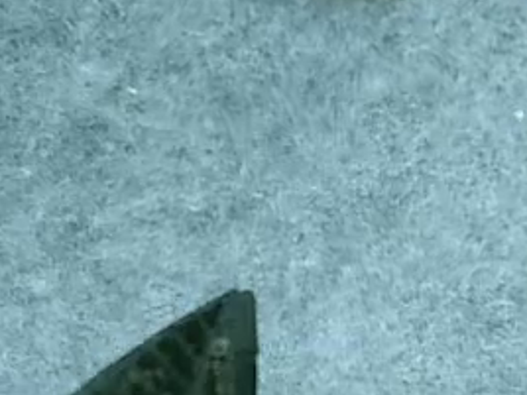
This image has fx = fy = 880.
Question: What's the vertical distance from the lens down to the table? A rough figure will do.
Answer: It's 21 cm up.

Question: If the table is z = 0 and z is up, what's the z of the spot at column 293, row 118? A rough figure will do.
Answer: It's 0 cm up.

